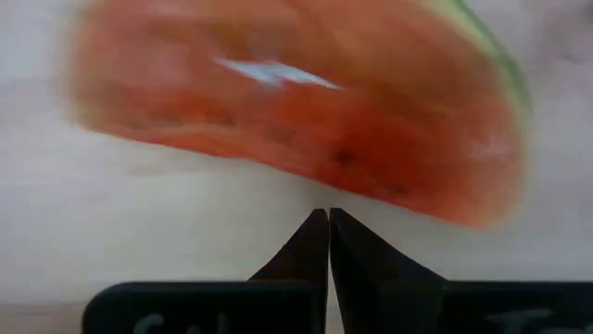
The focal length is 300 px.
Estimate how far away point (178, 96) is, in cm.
11.2
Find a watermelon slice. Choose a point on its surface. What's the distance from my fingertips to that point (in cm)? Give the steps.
Where the fingertips would meet: at (327, 222), depth ~ 11.0 cm
Watermelon slice: at (296, 102), depth ~ 10.9 cm
Ahead = object depth - fingertip depth = 10.9 - 11.0 = -0.1 cm
Right of the fingertips ~ -1.1 cm
Down from the fingertips ~ -4.3 cm
Straight-line distance = sqrt(ahead**2 + right**2 + down**2) = sqrt((-0.1)**2 + (-1.1)**2 + (-4.3)**2) = 4.4 cm
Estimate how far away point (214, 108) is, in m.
0.112
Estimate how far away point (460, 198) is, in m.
0.108
